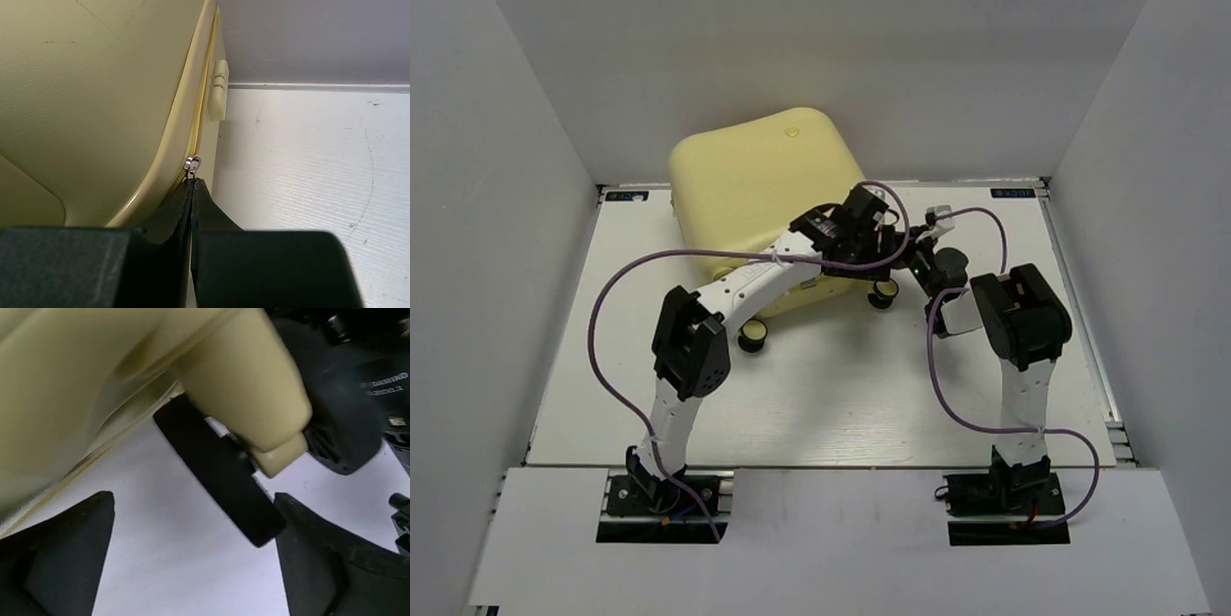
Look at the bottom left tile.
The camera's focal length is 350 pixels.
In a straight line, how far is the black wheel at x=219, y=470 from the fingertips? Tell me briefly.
Measured from the fingertips, the black wheel at x=219, y=470 is 0.049 meters away.
